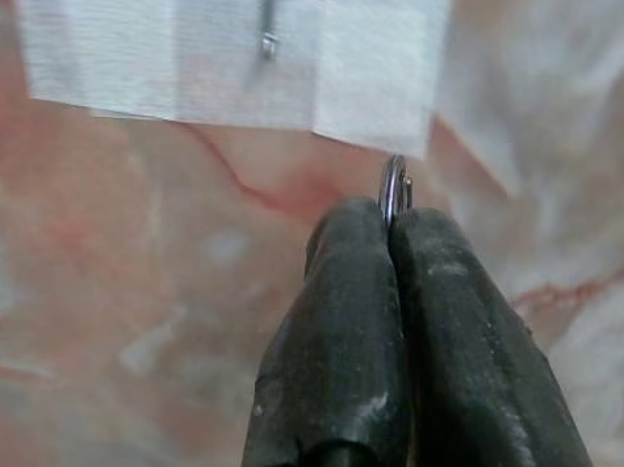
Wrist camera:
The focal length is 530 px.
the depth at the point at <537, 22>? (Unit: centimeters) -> 14.2 cm
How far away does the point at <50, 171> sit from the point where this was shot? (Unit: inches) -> 5.6 in
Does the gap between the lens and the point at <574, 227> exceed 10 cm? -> yes
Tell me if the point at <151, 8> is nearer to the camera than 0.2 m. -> yes
